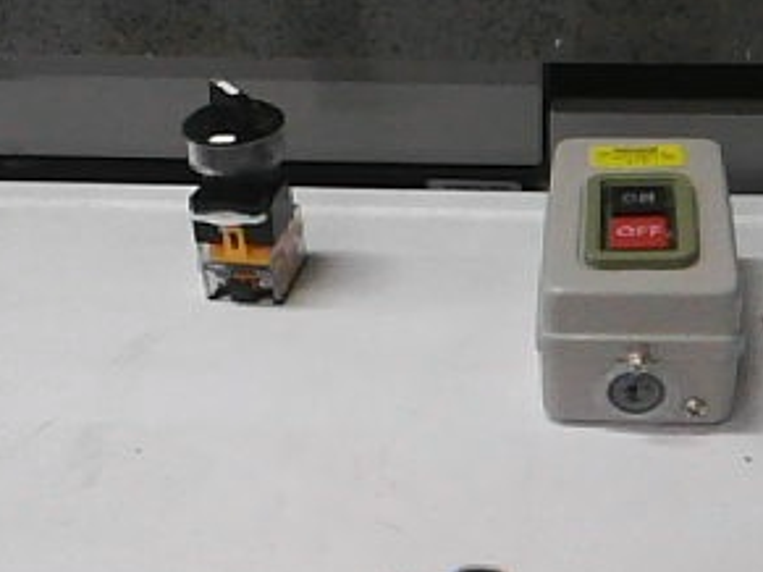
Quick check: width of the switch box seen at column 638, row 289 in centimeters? 5.5
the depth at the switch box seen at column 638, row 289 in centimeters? 36.2
